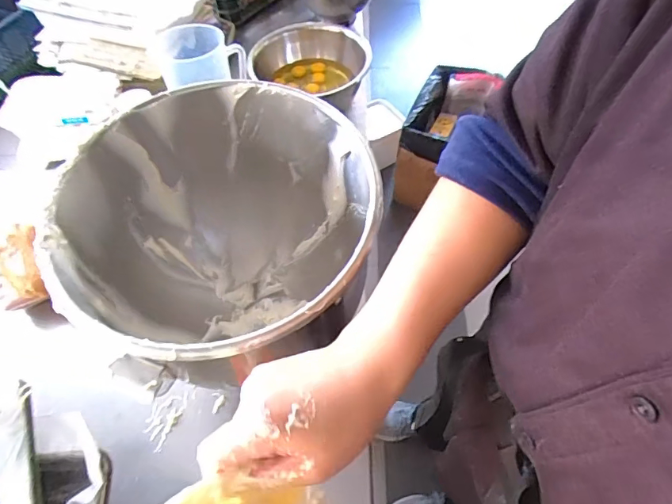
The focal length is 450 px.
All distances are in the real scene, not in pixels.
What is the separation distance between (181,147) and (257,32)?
0.803m

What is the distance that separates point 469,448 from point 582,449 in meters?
0.193

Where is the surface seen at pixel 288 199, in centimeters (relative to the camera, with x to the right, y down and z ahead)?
(-7.7, -8.6, 73.3)

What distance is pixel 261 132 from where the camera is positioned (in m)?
0.638

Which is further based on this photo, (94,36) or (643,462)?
(94,36)

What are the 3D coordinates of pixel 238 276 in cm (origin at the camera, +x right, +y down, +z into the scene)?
(-16.8, 4.1, 77.0)

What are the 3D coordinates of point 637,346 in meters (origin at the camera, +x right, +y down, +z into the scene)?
(0.132, 0.041, 0.196)

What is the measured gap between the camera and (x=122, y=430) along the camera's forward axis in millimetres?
668

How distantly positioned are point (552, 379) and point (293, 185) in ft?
1.750

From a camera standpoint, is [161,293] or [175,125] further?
[161,293]

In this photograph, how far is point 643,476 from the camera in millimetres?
197

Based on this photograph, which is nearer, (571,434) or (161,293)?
(571,434)

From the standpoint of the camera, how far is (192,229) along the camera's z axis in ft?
2.392

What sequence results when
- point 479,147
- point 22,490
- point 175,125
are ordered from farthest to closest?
point 175,125, point 22,490, point 479,147

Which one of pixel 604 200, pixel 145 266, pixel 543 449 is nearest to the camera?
pixel 604 200

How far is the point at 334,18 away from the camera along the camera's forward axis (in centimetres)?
123.2

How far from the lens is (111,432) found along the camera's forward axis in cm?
66.5

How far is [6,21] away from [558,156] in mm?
2628

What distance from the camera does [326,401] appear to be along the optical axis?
301mm

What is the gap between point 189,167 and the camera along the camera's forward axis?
0.664 metres

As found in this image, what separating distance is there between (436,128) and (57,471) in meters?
1.722

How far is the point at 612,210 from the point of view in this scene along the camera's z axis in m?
0.219

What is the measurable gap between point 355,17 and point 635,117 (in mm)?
1203
